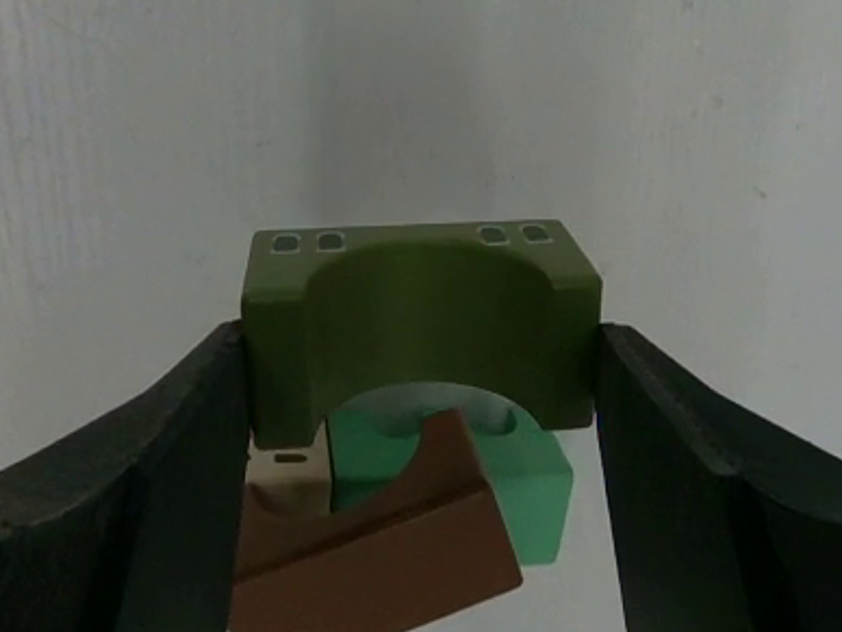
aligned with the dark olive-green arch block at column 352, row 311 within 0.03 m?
Yep.
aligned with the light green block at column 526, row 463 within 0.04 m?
Nope.
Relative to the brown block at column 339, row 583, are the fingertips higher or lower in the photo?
Higher.
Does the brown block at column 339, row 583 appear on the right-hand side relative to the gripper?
Nope.
